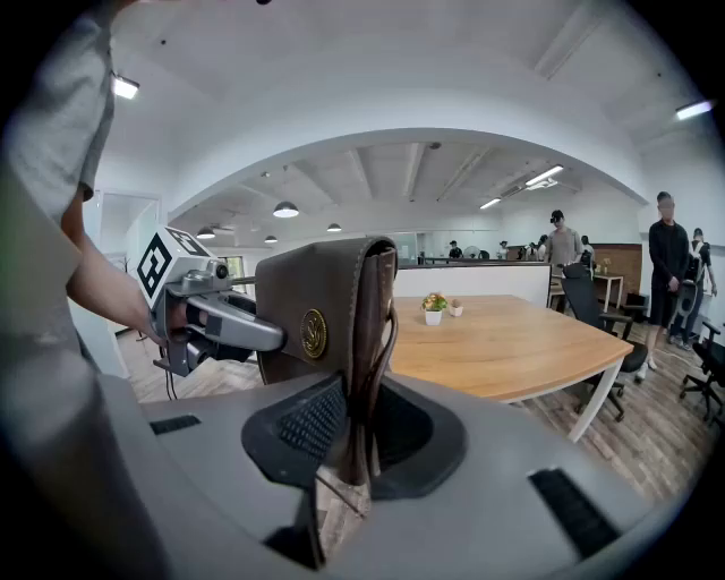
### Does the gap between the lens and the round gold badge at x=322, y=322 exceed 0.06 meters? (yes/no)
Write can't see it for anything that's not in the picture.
yes

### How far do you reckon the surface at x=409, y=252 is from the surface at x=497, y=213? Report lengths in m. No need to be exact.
about 3.6 meters

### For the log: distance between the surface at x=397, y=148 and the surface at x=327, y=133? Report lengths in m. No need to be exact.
about 2.8 meters

